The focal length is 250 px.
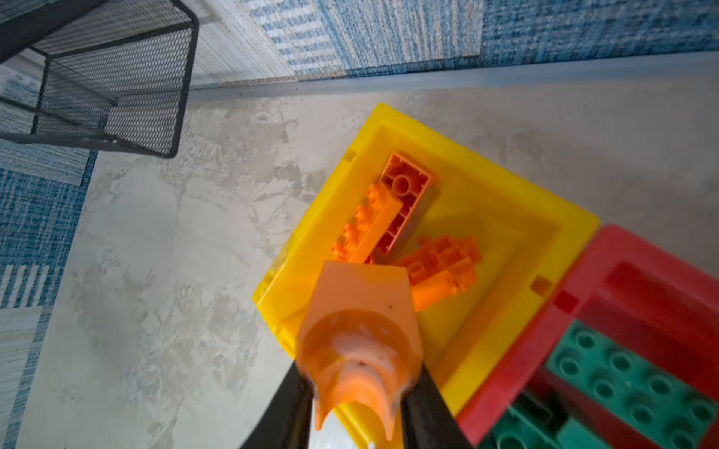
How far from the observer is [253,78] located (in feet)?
1.059

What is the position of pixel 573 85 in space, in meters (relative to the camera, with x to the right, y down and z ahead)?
(0.156, -0.091, 0.181)

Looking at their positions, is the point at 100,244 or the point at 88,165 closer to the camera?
the point at 100,244

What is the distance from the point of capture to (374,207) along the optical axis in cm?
16.8

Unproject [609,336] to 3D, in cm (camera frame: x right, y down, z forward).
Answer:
(15.0, 6.4, 14.9)

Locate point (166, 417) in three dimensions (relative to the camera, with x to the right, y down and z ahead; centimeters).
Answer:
(-21.1, 20.5, 28.1)

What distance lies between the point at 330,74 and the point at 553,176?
0.765 feet

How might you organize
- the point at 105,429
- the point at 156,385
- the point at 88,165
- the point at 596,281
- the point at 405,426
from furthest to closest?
the point at 88,165 → the point at 105,429 → the point at 156,385 → the point at 596,281 → the point at 405,426

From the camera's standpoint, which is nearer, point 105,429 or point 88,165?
point 105,429

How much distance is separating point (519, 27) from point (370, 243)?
0.189m

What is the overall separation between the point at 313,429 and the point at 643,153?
30.4 centimetres

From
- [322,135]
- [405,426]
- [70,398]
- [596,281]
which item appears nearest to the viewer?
[405,426]

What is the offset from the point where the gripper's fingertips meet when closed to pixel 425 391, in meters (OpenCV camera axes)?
(0.021, -0.006, -0.024)

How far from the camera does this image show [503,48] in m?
0.208

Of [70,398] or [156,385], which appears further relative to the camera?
[70,398]

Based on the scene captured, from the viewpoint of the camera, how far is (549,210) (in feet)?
0.359

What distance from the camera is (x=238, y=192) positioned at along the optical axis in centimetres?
29.2

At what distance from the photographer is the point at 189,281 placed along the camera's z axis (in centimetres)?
30.0

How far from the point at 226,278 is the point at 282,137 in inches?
6.21

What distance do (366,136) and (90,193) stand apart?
20.97 inches

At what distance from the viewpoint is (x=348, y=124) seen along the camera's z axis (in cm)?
24.9

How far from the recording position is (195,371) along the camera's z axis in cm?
27.5

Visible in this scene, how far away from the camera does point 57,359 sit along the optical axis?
385mm

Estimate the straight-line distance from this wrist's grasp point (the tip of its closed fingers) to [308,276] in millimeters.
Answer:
96

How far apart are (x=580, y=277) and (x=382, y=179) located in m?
0.114

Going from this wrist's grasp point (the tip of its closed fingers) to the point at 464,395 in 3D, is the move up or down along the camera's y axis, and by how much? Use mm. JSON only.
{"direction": "down", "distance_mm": 21}

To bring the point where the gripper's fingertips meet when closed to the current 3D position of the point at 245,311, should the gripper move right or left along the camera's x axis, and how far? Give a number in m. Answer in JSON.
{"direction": "left", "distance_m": 0.113}
